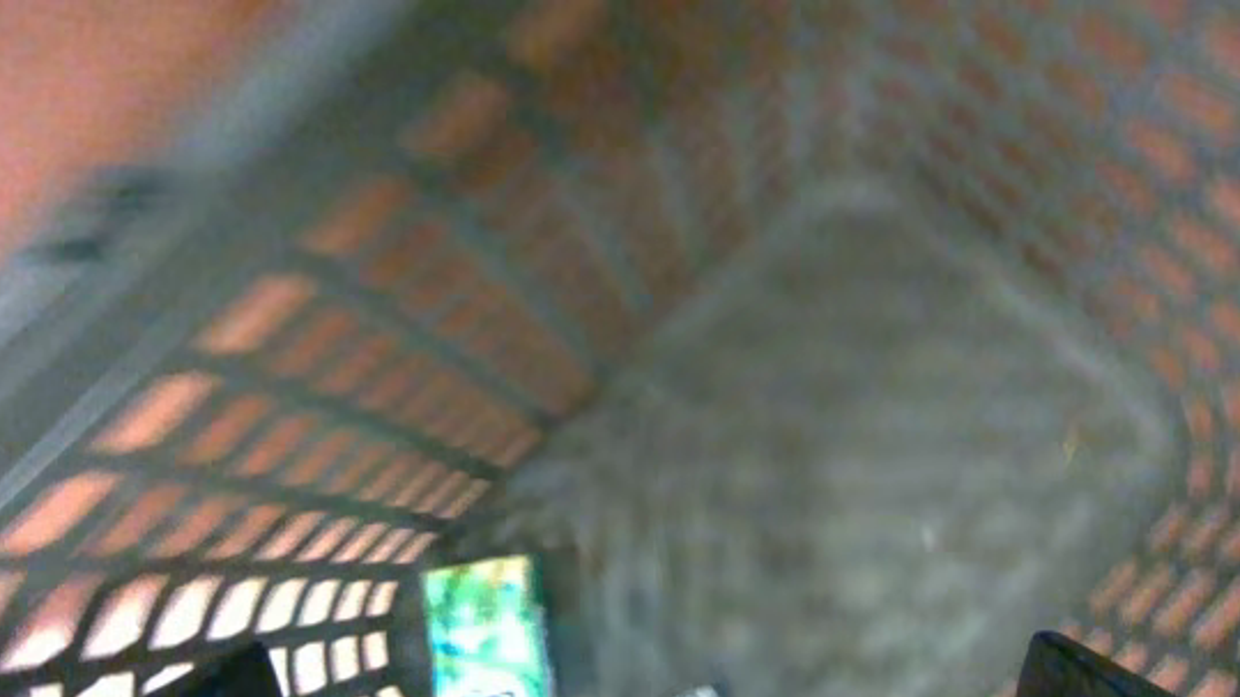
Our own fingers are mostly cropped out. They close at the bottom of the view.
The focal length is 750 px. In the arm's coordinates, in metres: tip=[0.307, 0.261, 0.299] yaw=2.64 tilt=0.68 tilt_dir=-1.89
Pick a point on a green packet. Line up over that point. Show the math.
Green packet: at (481, 599)
Where the gripper would land: (734, 609)
Gap right in the image ≈ -0.116 m
Gap up in the image ≈ 0.003 m
Image right, in the arm's axes = (cos(yaw), sin(yaw)) = (cos(2.64), sin(2.64)) = (-0.877, 0.481)
Image up, in the arm's axes = (-sin(yaw), cos(yaw)) = (-0.481, -0.877)
Move = gap right × image right + gap up × image up = -0.116 × (-0.877, 0.481) + 0.003 × (-0.481, -0.877) = (0.100, -0.058) m
New position = tip + move = (0.307, 0.261) + (0.100, -0.058) = (0.407, 0.203) m
Length of the move = √(0.100² + (-0.058)²) = 0.116 m
Lined up already (within 0.02 m)? 0.116 ≥ 0.02, so no
